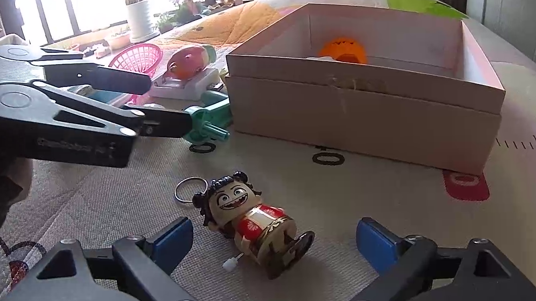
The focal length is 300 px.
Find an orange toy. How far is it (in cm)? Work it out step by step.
Location: (346, 50)
Edges: (323, 46), (365, 52)
Size in the image = sqrt((365 - 323)^2 + (52 - 46)^2) = 42 px
Actual size: about 4.9 cm
Depth = focal length * actual size / size in the image = 300 * 4.9 / 42 = 35.0 cm
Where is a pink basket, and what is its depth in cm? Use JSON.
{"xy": [139, 57], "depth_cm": 37.0}
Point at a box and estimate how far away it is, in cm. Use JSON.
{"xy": [426, 99], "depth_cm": 16.5}
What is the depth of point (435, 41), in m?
0.302
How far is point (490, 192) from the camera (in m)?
0.164
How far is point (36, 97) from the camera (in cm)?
11.4
